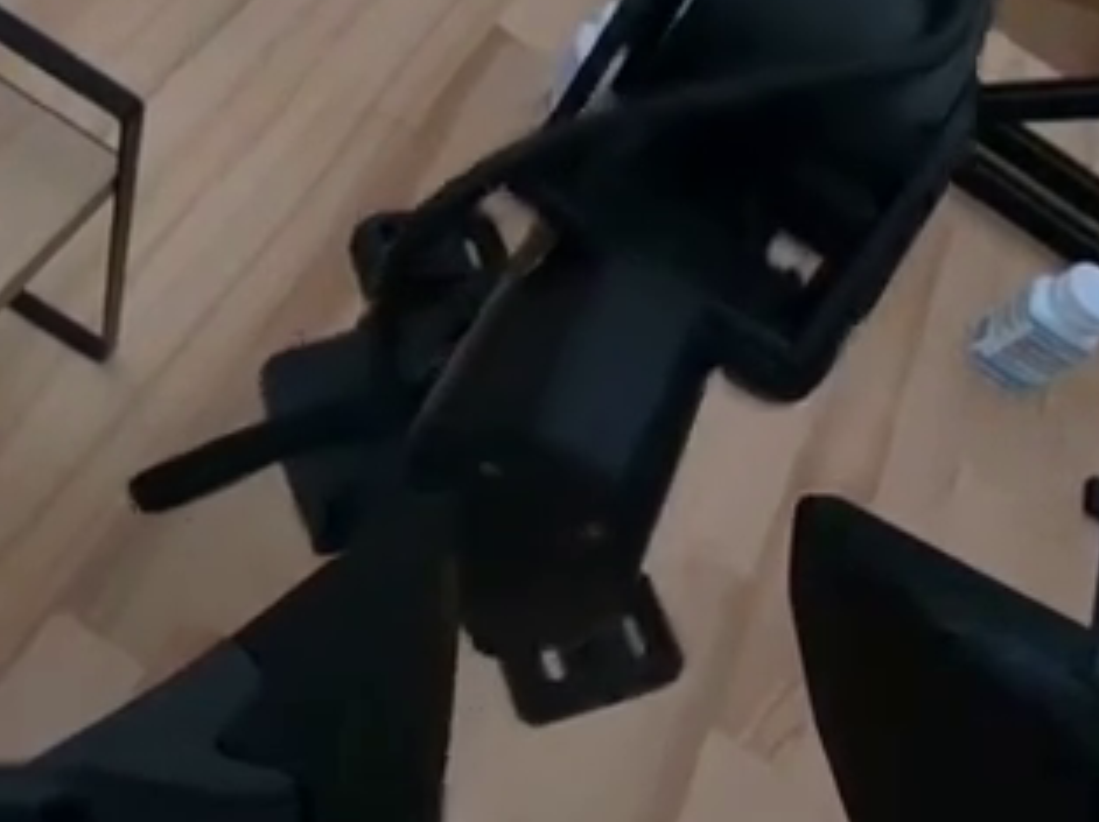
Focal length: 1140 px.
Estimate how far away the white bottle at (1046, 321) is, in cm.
68.1
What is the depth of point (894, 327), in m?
0.697
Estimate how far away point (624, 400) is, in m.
0.225
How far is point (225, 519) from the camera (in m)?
0.494
